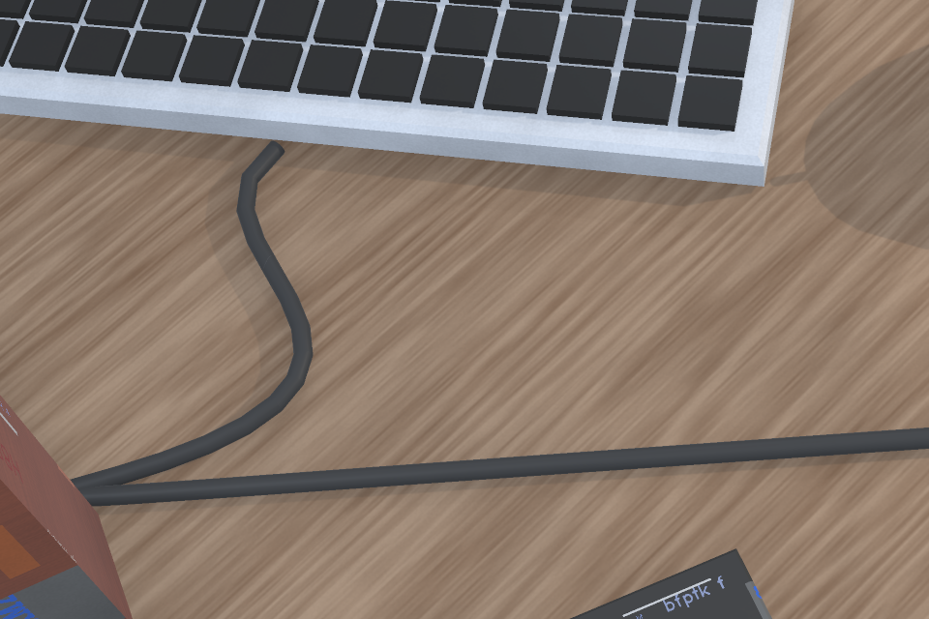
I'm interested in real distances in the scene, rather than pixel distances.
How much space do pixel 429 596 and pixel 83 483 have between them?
0.102m

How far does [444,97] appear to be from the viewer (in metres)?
0.511

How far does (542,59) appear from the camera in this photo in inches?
20.29

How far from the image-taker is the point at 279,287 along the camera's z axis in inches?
19.70

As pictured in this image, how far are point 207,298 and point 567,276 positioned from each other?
0.344 feet

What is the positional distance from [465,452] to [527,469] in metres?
0.020

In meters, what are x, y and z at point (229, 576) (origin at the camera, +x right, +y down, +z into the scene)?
(-0.062, 0.071, 0.463)

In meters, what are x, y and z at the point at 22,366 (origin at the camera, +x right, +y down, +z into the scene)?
(-0.128, 0.016, 0.507)

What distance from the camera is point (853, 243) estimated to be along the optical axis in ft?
1.593

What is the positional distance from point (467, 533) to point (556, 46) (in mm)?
151

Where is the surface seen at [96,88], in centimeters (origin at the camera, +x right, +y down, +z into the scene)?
(-11.3, -6.8, 53.7)

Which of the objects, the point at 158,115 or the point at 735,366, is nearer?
the point at 735,366

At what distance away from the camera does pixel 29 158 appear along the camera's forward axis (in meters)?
0.545

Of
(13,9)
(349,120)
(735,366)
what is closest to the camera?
(735,366)

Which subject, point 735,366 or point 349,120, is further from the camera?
point 349,120

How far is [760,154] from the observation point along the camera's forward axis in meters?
0.489

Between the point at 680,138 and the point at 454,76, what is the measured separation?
0.070 meters

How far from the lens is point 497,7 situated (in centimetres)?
52.9

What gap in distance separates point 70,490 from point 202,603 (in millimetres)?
46

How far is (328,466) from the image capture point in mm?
475

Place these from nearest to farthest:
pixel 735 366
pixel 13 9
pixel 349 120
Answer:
pixel 735 366, pixel 349 120, pixel 13 9

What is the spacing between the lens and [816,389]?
46.5 cm
